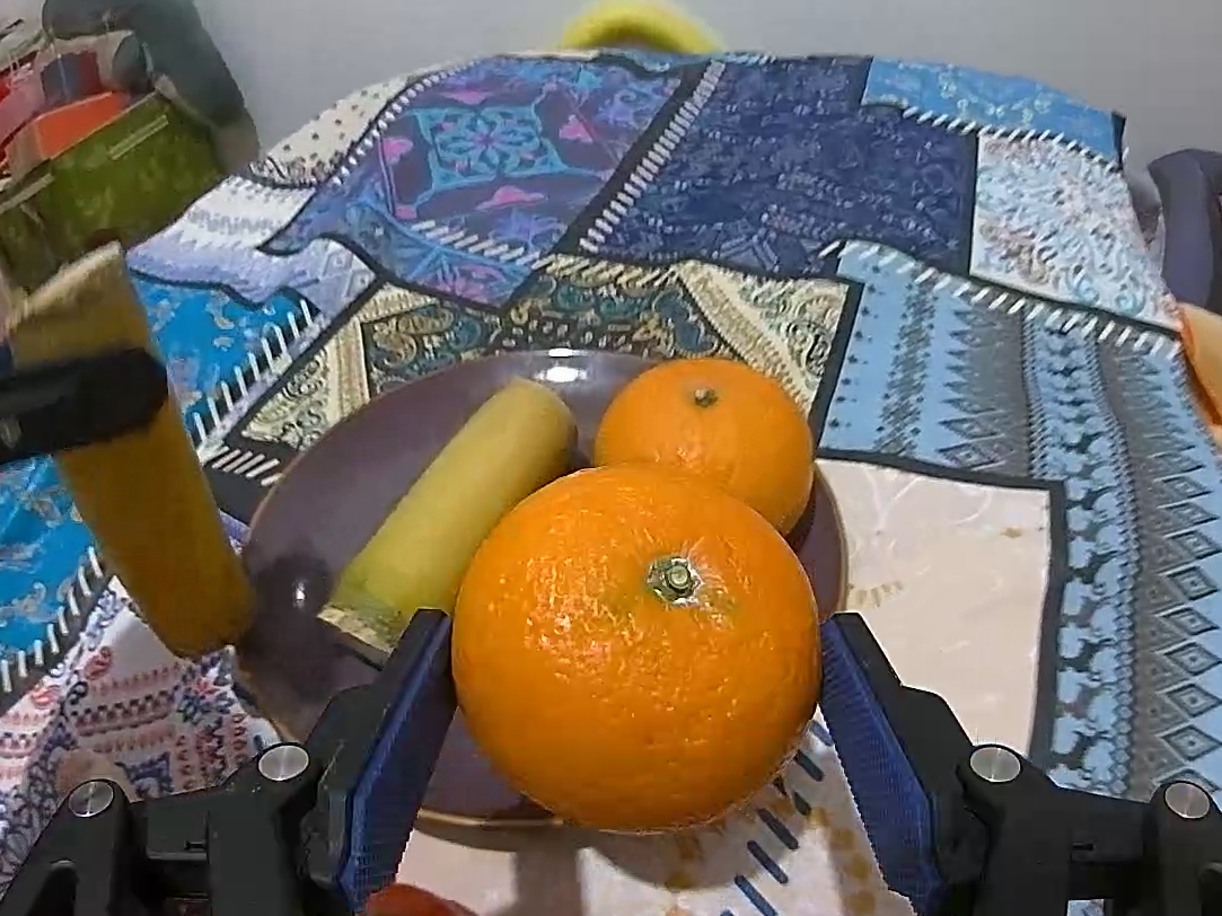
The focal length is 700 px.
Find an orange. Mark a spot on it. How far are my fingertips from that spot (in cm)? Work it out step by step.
Where the fingertips would meet: at (637, 649), depth ≈ 12.9 cm
Orange: at (631, 617), depth ≈ 9.8 cm
Forward = object depth − fingertip depth = 9.8 − 12.9 = -3.1 cm
Right of the fingertips ≈ -0.1 cm
Down from the fingertips ≈ -1.4 cm
Distance = √(forward² + right² + down²) = √((-3.1)² + (-0.1)² + (-1.4)²) = 3.4 cm
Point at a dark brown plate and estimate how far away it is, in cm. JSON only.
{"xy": [349, 479], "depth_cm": 23.9}
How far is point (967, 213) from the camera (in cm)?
33.8
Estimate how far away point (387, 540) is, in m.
0.187
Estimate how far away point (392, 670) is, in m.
0.095
